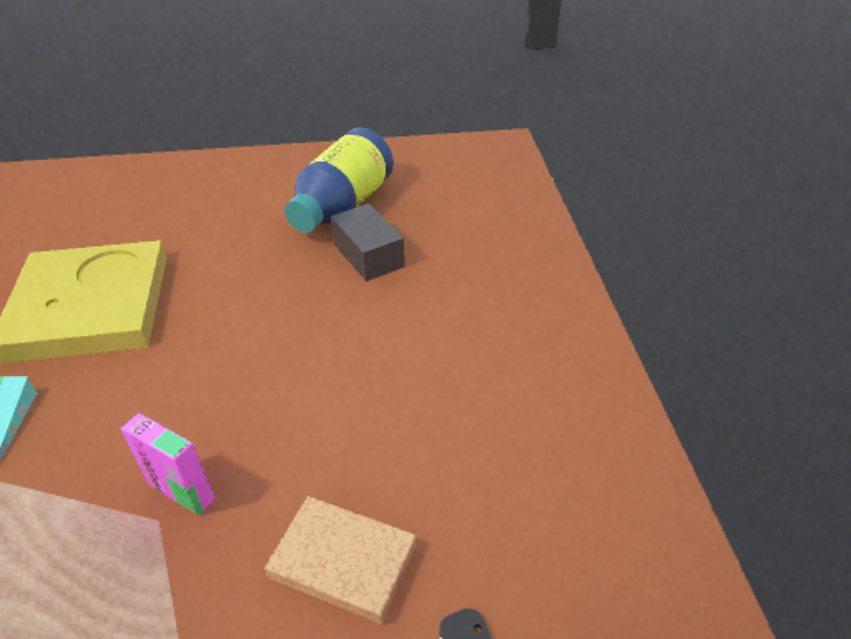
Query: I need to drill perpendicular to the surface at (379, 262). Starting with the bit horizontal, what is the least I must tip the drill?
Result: 0 deg
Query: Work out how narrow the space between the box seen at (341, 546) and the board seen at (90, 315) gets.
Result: 19 cm
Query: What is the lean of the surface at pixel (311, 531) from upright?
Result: 90 deg
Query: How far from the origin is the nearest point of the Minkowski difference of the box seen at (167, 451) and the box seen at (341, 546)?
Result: 5 cm
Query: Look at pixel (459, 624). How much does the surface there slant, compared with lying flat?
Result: 0 deg
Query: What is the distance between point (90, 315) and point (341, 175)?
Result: 22 cm
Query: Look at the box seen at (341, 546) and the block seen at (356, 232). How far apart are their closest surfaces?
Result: 21 cm
